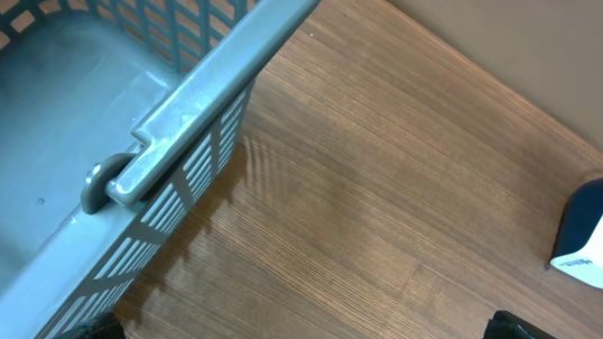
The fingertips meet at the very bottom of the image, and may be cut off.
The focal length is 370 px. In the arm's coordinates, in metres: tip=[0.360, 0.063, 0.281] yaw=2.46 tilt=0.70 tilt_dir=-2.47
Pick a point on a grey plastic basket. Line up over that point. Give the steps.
Grey plastic basket: pixel (65, 89)
Going straight down, the gripper lands at: (254, 298)
Gap right in the picture ≈ -0.196 m
Gap up in the picture ≈ 0.202 m
Picture right, in the arm's axes = (cos(yaw), sin(yaw)) = (cos(2.46), sin(2.46)) = (-0.777, 0.630)
Picture up, in the arm's axes = (-sin(yaw), cos(yaw)) = (-0.630, -0.777)
Move = gap right × picture right + gap up × picture up = -0.196 × (-0.777, 0.630) + 0.202 × (-0.630, -0.777) = (0.025, -0.280) m
Goal = tip + move = (0.360, 0.063) + (0.025, -0.280) = (0.385, -0.217) m
Distance to move = √(0.025² + (-0.280)²) = 0.281 m
Lined up before moving (within 0.02 m)? 0.281 ≥ 0.02, so no
